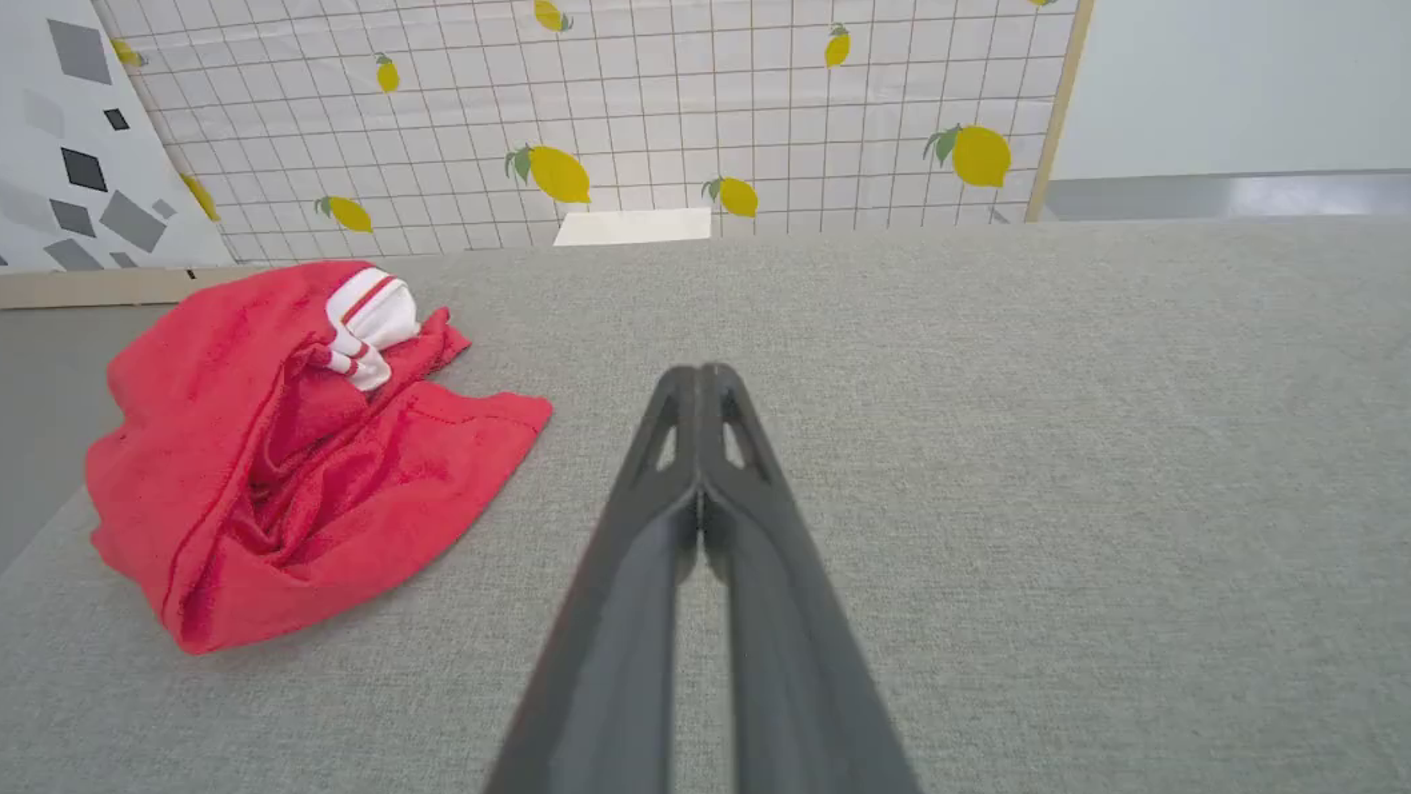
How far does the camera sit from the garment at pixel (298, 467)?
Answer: That's 9.8 inches.
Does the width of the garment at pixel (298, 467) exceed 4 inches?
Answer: Yes.
